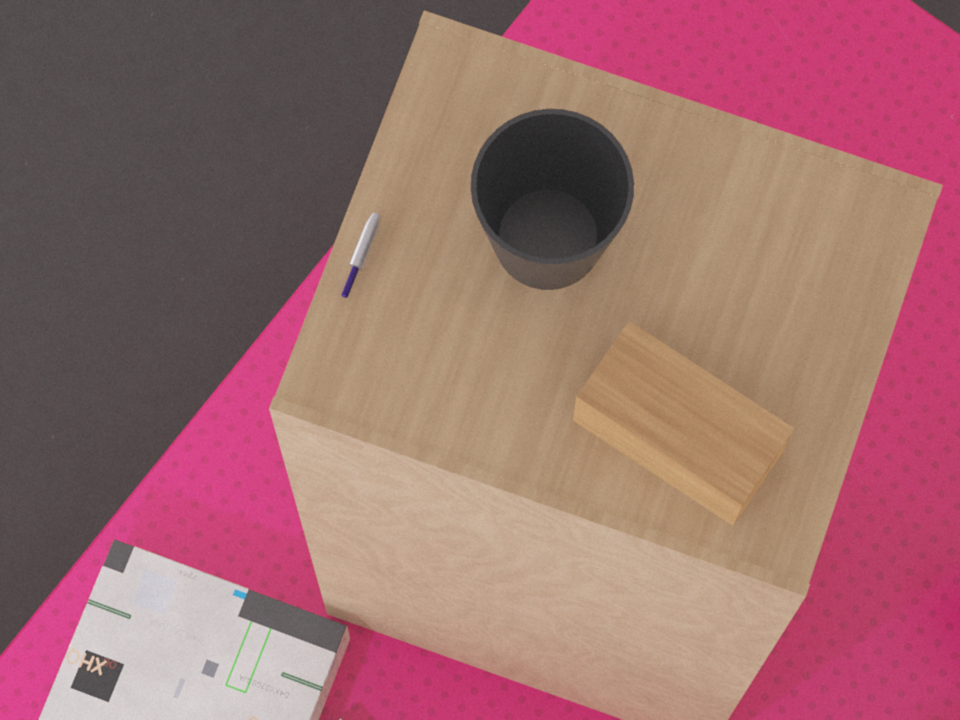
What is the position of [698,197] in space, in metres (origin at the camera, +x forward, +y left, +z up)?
(1.580, -0.121, 0.090)

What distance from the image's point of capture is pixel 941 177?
2262mm

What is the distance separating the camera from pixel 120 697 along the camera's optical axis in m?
2.095

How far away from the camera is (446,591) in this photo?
1.894m

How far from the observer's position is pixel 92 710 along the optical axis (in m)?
2.092

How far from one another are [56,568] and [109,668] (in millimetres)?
772

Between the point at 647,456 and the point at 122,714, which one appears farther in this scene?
the point at 122,714

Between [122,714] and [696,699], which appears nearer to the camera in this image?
[696,699]

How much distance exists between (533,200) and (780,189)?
0.137 metres

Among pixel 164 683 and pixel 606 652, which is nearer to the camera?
pixel 606 652

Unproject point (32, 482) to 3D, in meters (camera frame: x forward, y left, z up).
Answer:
(2.880, 0.450, -0.123)

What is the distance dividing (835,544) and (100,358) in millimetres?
991

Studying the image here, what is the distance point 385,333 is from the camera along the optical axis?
155.9 centimetres

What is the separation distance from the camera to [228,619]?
2110 millimetres

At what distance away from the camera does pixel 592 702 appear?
212.4 centimetres

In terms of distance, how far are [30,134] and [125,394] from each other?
0.981 ft

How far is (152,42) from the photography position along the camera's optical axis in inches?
118.18
